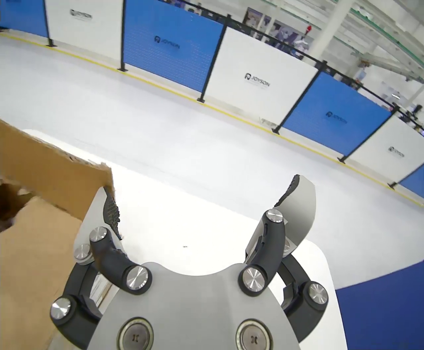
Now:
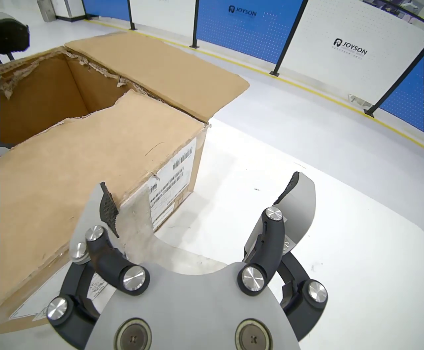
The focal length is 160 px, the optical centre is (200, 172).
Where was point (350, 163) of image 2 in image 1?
[267, 175]
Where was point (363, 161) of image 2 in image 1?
[276, 171]
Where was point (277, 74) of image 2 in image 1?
[203, 100]
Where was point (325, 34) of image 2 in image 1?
[238, 69]
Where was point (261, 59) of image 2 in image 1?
[188, 87]
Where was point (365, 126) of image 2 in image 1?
[274, 143]
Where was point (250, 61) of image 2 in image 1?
[178, 88]
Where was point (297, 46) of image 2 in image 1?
[217, 78]
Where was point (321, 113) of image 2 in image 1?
[242, 135]
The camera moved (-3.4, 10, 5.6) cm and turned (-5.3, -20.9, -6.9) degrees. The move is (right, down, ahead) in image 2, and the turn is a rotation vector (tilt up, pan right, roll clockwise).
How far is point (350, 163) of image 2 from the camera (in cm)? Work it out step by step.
Same point in image 1: (267, 175)
Lens distortion: too large to triangulate
Depth by eye ≈ 134.8 cm
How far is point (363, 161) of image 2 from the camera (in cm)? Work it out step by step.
Same point in image 1: (276, 171)
Lens distortion: too large to triangulate
Depth by eye ≈ 138.3 cm
